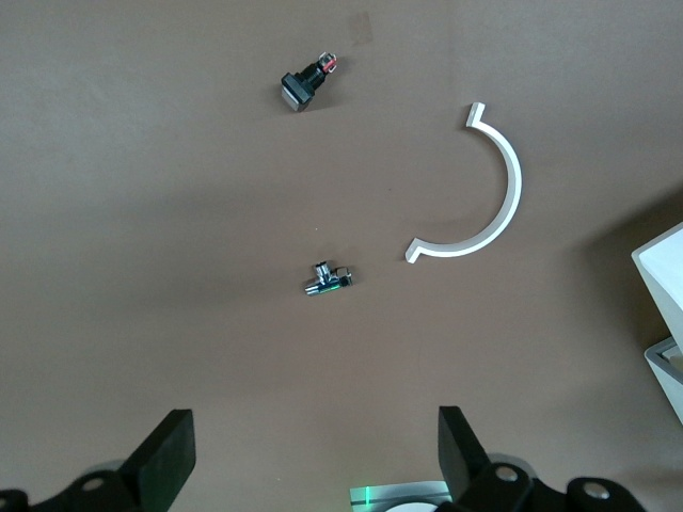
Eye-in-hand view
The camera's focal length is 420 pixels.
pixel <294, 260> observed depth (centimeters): 52.1
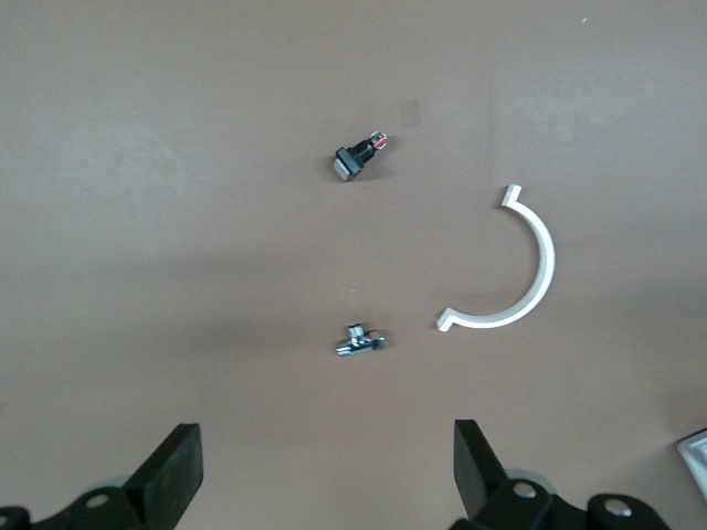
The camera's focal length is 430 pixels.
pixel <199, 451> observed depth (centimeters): 15.7
